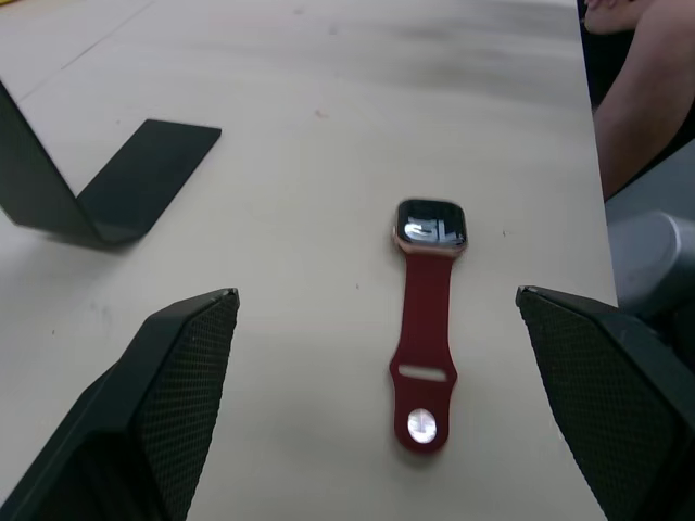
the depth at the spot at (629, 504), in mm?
65 mm
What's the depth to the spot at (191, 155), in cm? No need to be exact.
29 cm
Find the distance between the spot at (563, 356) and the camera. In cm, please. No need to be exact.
8 cm
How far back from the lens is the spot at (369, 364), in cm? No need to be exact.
18 cm
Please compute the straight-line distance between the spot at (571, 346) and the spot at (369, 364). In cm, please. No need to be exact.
11 cm
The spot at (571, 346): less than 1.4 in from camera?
No
